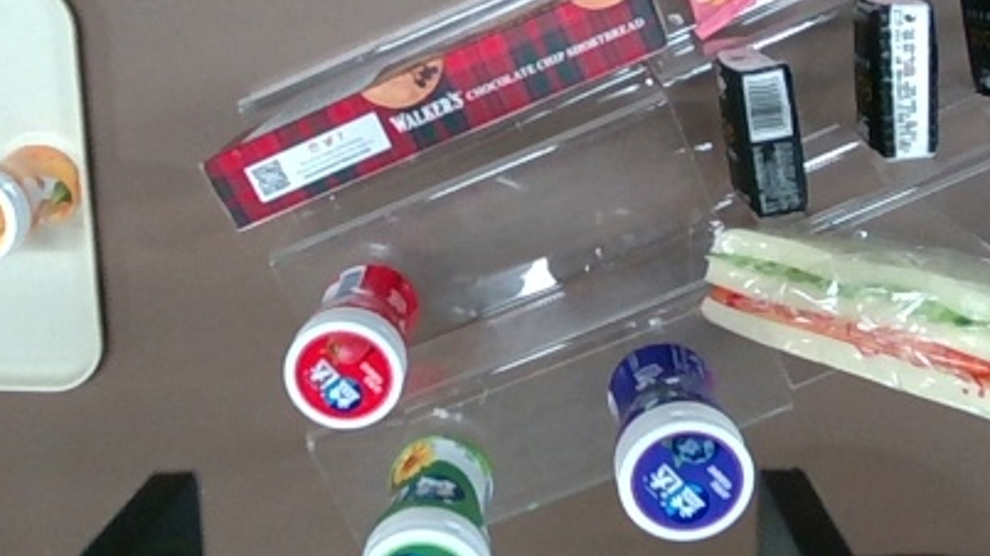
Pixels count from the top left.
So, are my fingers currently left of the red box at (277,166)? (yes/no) No.
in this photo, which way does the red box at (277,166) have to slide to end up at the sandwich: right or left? Right.
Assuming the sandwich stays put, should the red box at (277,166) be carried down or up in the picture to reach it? Down.
